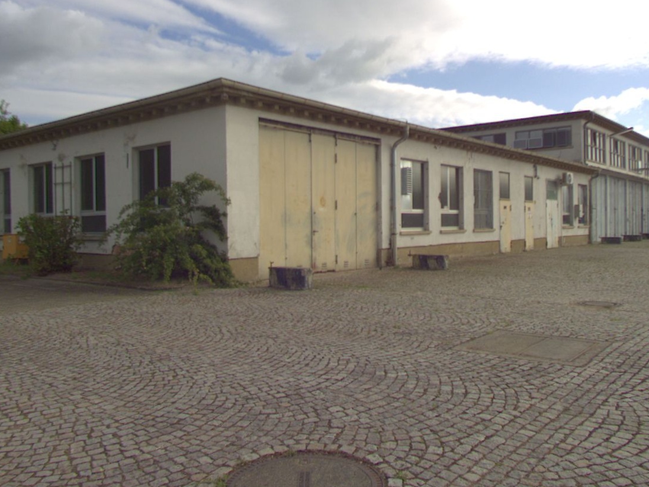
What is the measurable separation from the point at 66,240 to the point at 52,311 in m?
6.06

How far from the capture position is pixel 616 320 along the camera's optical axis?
8.32 m

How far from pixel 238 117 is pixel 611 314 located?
27.4 ft

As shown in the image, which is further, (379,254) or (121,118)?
(379,254)

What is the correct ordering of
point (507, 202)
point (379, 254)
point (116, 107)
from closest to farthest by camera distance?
1. point (116, 107)
2. point (379, 254)
3. point (507, 202)

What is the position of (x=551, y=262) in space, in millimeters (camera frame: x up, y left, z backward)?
(-639, -7773, -20017)

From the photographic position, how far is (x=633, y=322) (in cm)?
821

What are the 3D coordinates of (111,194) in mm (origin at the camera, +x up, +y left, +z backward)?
(1260, 5626, -15786)

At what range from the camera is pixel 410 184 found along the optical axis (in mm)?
18385

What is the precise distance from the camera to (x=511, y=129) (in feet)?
116

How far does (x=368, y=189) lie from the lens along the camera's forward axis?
16940mm

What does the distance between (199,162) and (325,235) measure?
394 cm

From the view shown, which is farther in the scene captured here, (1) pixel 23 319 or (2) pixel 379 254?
(2) pixel 379 254

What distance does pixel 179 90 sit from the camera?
12.6 m

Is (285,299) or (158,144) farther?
(158,144)

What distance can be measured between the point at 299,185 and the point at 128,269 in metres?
4.55

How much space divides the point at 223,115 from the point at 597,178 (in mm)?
26168

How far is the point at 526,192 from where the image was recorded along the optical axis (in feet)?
86.3

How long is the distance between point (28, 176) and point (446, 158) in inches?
536

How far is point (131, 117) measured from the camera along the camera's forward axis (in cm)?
1461

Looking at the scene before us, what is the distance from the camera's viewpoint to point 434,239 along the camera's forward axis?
64.0ft

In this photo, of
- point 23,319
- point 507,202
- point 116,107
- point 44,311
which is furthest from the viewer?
point 507,202

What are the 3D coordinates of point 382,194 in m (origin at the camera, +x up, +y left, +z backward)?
(1.39, -1.73, -17.23)
